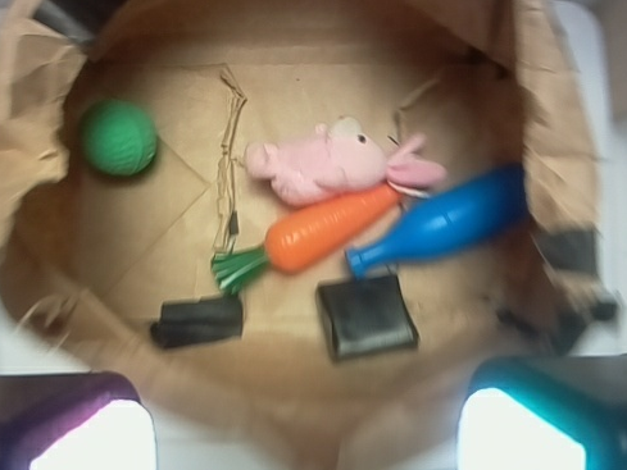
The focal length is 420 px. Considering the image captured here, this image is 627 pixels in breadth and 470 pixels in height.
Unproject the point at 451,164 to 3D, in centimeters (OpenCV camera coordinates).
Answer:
(8.3, -4.2, 25.8)

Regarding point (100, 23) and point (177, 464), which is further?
point (177, 464)

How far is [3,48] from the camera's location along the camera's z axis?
5.57 inches

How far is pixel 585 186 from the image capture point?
15.8 centimetres

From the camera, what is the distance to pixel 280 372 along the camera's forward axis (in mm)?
231

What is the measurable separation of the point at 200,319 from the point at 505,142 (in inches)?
8.03

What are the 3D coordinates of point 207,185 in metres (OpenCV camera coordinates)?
(-0.062, -0.030, 0.247)

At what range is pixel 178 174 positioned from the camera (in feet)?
0.808

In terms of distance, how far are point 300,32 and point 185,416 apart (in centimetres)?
22.0

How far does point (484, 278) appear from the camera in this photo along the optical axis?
25.6cm

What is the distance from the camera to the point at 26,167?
5.69 inches

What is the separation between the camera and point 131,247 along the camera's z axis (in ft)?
0.794

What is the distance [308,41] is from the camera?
255 mm

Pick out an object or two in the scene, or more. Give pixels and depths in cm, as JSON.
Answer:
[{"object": "paper wall", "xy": [21, 167], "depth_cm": 14.5}, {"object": "pink plush bunny", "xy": [334, 165], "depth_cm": 22.0}, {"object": "green ball", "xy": [118, 140], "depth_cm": 21.4}, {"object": "orange carrot", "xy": [321, 231], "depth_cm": 23.4}, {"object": "black tape strip", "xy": [200, 322], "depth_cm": 24.1}, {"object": "black box", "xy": [366, 315], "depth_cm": 22.8}]

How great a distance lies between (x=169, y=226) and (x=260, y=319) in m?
0.077

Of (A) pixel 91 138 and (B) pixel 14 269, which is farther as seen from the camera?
(A) pixel 91 138

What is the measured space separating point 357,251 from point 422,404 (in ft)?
0.323
